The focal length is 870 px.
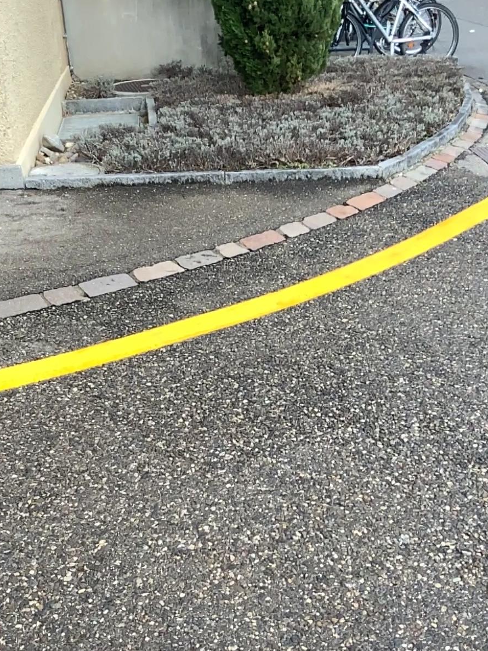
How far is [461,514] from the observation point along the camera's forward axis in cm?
232

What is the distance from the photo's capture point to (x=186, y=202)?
476 centimetres

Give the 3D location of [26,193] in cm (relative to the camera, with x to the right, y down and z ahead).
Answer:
(-121, -73, 491)

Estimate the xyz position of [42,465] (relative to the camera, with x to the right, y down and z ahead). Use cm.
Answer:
(-59, 41, 255)

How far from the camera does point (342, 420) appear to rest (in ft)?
9.08

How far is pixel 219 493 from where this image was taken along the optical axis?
2416mm

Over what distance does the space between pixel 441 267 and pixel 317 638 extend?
7.76 ft

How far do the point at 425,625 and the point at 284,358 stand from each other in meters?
1.36

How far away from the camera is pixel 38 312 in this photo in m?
3.55

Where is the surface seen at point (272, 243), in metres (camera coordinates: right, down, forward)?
(0.14, -0.39, 4.19)

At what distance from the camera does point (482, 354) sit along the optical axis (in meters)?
3.19

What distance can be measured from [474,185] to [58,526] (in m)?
3.50

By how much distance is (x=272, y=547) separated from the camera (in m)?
2.21

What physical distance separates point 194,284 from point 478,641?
221 cm

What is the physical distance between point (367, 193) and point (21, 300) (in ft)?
6.89

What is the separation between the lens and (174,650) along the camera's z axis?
6.22 feet

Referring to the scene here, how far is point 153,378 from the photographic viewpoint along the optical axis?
303 cm
